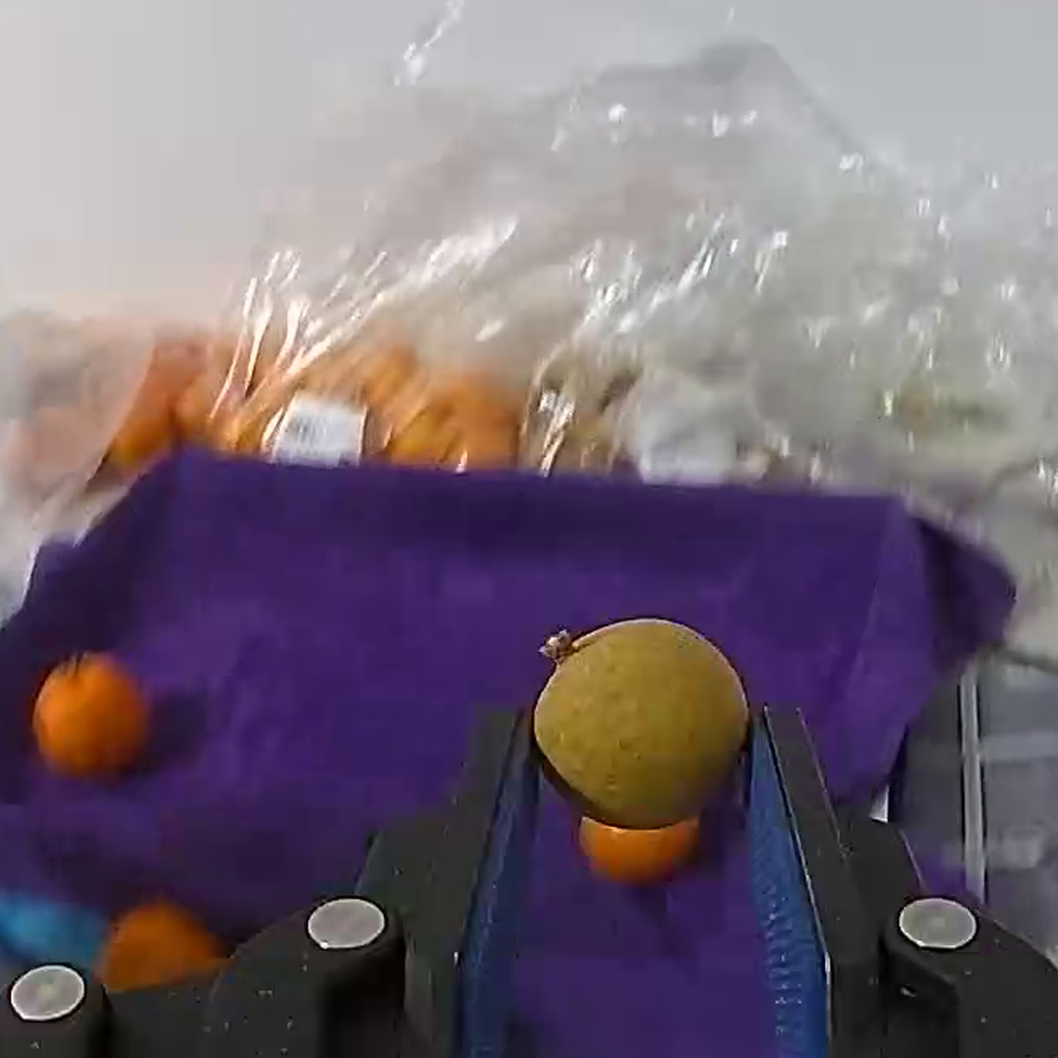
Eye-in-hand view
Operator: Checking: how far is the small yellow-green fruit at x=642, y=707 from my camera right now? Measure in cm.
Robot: Roughly 11.5 cm.
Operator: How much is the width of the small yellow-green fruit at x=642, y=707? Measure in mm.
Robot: It measures about 26 mm.
